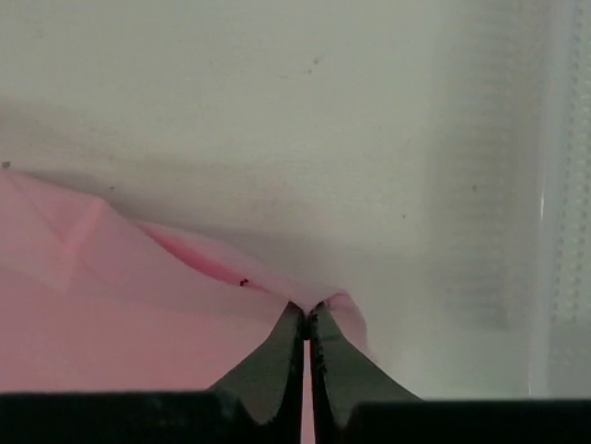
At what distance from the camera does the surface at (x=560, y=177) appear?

~13.3 in

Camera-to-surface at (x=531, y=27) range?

~13.3 in

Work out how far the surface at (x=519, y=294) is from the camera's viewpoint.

~13.3 in

